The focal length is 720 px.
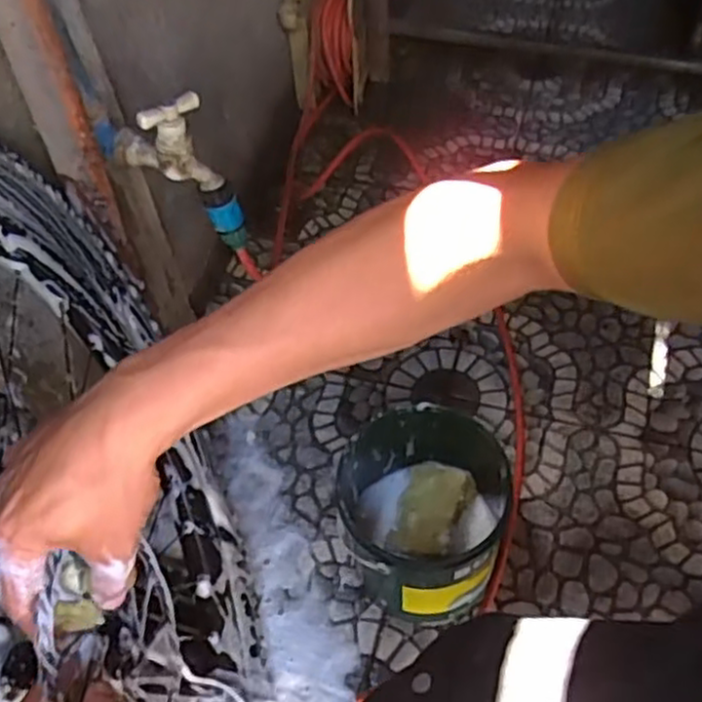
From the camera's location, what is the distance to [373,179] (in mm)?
1272

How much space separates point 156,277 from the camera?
90.3cm

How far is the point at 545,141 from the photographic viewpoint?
128.9 cm

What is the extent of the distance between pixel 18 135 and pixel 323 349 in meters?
0.402

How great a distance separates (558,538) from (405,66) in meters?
0.982

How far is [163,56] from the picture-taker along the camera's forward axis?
3.005 ft

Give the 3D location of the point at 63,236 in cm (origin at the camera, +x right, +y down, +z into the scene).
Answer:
(-23.8, -9.5, 59.7)

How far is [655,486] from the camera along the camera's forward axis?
0.878 meters

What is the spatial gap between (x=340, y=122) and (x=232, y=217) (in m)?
0.721

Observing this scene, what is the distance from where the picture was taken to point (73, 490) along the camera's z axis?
0.365 meters

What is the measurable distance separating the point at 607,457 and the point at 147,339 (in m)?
0.580

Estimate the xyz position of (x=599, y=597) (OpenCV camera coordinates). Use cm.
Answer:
(27.9, 27.7, 81.0)

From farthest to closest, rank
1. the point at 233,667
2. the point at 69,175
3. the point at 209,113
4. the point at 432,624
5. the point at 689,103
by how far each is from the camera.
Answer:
1. the point at 689,103
2. the point at 209,113
3. the point at 432,624
4. the point at 233,667
5. the point at 69,175

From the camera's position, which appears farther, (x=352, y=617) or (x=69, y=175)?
(x=352, y=617)

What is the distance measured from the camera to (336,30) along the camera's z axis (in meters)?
1.272

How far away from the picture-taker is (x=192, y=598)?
734mm

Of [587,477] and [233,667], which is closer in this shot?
[233,667]

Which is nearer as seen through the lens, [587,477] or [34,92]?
[34,92]

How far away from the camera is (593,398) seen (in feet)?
3.160

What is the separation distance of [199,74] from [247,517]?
1.994 ft

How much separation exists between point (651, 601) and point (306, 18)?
1042 millimetres

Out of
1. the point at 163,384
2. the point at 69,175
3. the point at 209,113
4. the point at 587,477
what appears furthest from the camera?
the point at 209,113

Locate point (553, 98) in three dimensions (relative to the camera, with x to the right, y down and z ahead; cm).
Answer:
(37.6, -46.8, 133.8)
